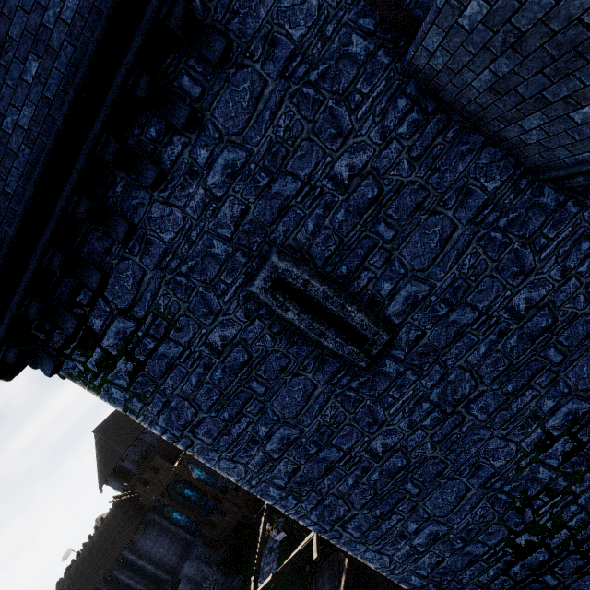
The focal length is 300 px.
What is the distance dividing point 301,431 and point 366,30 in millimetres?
6454

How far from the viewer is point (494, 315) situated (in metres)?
4.84

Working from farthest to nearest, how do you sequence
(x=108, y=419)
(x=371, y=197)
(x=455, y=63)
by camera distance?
(x=108, y=419) → (x=371, y=197) → (x=455, y=63)

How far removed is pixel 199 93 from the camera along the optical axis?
4.36m

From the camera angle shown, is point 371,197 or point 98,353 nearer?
point 371,197

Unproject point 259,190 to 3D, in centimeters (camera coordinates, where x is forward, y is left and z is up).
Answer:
(462, 56, 164)

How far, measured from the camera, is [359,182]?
177 inches

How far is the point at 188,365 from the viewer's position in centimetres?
539

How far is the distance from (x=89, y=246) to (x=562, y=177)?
23.8 ft

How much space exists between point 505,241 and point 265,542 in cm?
3452

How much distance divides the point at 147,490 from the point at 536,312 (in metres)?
36.7

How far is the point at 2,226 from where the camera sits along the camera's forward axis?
4.51 metres

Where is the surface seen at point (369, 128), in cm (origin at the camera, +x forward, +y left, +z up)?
(433, -109, 244)

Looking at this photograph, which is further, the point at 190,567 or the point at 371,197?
the point at 190,567

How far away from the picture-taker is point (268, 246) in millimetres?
4812

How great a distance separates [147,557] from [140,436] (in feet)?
47.9

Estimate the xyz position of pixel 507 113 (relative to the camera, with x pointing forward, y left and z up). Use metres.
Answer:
(3.60, -2.59, 2.21)

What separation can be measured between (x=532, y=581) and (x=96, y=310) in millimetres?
10113

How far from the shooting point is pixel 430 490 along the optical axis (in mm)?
5688

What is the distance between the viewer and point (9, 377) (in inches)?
224

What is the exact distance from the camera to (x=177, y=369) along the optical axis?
17.8 feet

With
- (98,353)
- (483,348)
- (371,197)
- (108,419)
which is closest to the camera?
(371,197)

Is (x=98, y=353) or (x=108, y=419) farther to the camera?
(x=108, y=419)
